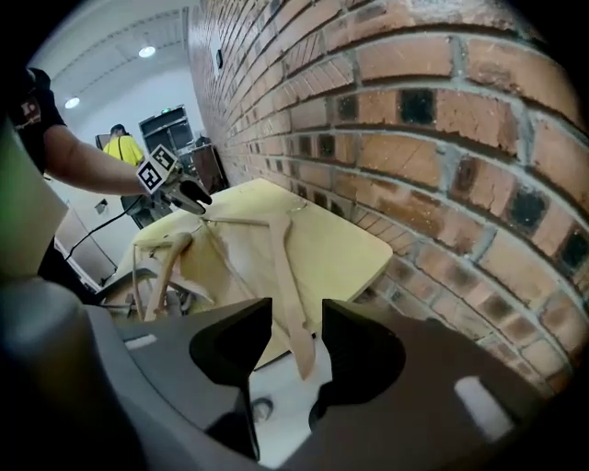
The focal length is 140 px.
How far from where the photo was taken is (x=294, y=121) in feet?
0.854

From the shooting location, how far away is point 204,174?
7.507ft

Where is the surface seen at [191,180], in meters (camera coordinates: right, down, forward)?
(-0.288, -0.141, 0.316)

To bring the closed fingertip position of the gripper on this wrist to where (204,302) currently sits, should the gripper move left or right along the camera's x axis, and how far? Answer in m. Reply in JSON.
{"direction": "left", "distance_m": 0.121}

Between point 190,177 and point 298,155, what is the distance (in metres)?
0.304

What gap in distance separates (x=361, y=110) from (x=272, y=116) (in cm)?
27.6

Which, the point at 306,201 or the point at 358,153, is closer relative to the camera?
the point at 358,153

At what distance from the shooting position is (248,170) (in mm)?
794

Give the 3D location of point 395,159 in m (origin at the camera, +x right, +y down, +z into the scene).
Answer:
(0.126, -0.092, 0.143)

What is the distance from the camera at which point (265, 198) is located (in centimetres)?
41.6

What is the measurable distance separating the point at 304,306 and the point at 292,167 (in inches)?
13.34

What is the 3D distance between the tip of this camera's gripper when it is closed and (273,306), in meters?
0.067

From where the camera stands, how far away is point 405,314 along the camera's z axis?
22.3 centimetres

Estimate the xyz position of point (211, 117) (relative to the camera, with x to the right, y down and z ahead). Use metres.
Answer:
(-1.079, -1.451, 1.285)

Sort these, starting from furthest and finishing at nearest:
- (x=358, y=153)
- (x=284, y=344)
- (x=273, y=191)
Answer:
(x=273, y=191), (x=358, y=153), (x=284, y=344)

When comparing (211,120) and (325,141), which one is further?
(211,120)

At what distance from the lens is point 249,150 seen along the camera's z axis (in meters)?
0.606

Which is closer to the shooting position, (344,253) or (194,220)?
(344,253)

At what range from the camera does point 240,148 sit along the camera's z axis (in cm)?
72.7

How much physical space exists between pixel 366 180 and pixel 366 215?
0.061 meters

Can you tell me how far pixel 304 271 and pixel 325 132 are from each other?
239 mm

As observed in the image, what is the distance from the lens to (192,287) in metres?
0.160

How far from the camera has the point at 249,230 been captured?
29.0 centimetres

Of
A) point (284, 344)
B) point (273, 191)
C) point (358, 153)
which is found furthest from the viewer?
point (273, 191)

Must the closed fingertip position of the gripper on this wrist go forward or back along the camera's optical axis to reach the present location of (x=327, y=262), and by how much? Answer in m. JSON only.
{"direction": "forward", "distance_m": 0.095}

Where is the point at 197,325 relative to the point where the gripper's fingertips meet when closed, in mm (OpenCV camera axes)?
(-34, -15, -63)

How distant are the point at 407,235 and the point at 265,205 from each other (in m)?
0.331
